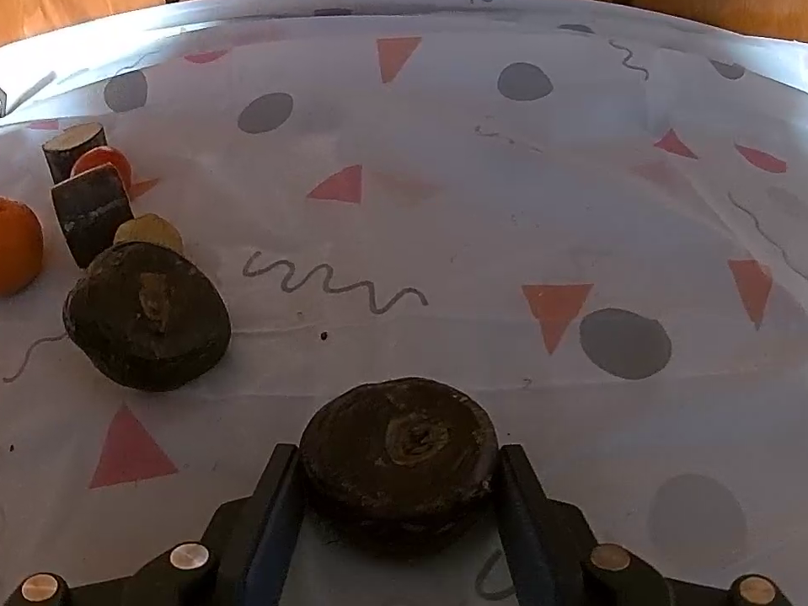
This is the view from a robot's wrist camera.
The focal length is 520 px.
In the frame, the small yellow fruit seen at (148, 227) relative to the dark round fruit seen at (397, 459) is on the left.
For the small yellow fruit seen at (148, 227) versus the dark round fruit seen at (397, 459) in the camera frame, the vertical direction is up.
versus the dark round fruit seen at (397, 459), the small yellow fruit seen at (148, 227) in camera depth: farther
